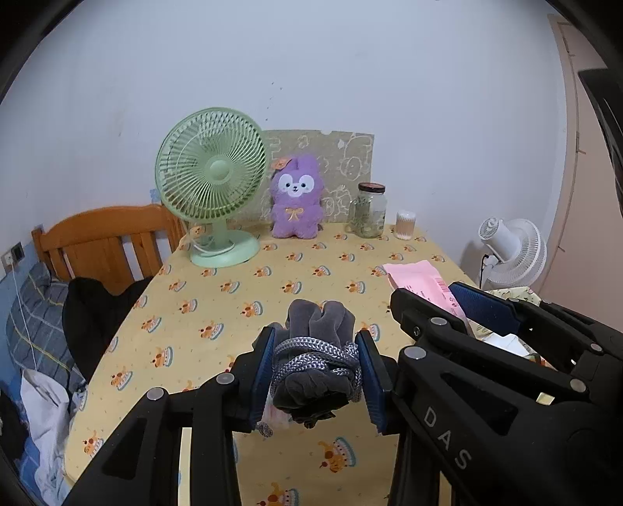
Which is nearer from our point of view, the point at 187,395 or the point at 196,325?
the point at 187,395

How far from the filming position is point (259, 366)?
0.258 feet

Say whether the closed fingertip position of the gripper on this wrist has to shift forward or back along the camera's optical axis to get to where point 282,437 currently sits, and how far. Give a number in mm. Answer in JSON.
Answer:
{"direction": "forward", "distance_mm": 72}

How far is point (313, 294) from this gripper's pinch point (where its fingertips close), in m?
0.284

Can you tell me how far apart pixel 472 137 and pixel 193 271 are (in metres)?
0.927

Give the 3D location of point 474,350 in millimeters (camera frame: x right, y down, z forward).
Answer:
(51, 25, 61)

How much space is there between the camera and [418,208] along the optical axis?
0.720 m

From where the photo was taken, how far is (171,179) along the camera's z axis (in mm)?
328

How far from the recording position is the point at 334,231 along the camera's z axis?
666 millimetres

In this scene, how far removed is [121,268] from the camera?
686 millimetres

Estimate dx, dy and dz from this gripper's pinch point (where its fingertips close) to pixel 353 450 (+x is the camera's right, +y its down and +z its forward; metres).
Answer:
(0.040, 0.145, 0.060)

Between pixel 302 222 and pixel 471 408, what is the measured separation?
576mm

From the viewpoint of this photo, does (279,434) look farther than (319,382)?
Yes

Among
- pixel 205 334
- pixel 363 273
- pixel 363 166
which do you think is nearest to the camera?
pixel 205 334

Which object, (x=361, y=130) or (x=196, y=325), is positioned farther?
(x=361, y=130)

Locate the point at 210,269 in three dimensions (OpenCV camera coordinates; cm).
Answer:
(-22.2, -0.5, 47.9)

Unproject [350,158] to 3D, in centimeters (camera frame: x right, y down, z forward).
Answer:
(10.2, -32.5, 62.5)

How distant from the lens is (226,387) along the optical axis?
0.218ft

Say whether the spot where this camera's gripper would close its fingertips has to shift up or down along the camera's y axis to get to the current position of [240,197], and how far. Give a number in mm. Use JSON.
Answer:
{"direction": "up", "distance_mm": 176}

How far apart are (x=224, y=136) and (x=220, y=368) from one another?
1.186 feet

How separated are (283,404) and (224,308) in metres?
0.317

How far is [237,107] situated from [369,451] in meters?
0.754

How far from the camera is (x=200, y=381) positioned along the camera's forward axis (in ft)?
0.830

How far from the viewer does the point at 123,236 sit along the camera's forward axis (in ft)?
2.084

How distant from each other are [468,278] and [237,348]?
0.490 meters

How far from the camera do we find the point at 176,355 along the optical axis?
0.928ft

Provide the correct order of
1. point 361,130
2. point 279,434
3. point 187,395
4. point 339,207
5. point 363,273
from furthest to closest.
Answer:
point 339,207
point 361,130
point 363,273
point 279,434
point 187,395
